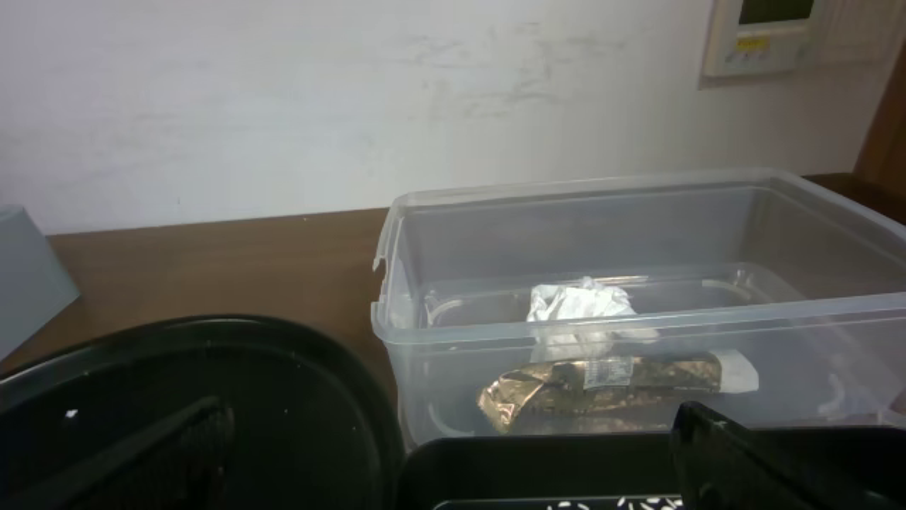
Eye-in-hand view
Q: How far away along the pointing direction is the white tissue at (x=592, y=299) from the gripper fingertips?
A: Roughly 21.8 centimeters ahead of the tips.
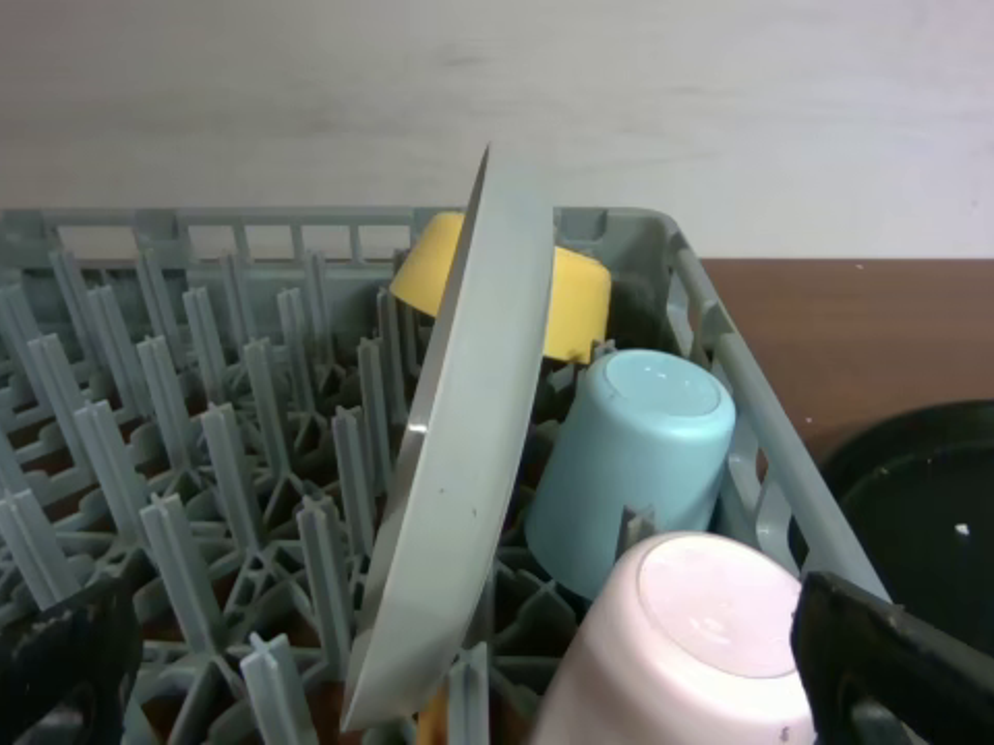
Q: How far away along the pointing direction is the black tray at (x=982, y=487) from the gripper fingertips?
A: Roughly 21.7 centimeters ahead of the tips.
